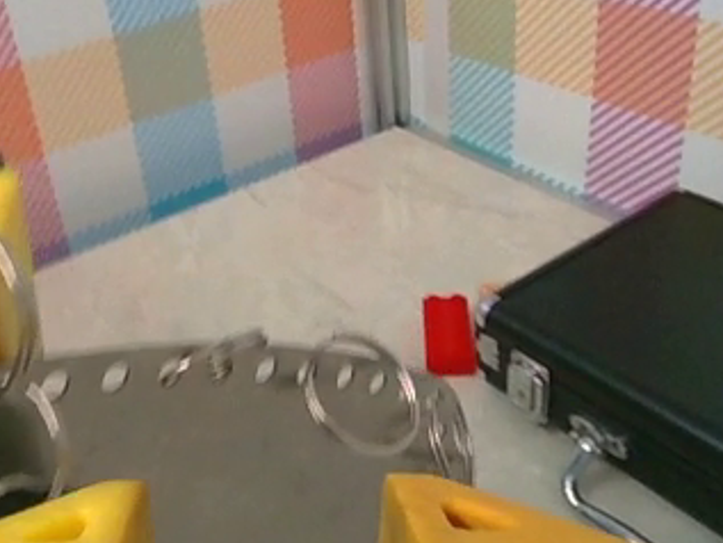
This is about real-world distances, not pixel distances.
point-to-point distance the point at [589, 418]–the point at [201, 208] - 0.427 meters.
camera depth of the point at [413, 151] - 0.883 meters.
depth reading for the point at [201, 208] - 0.818 meters.
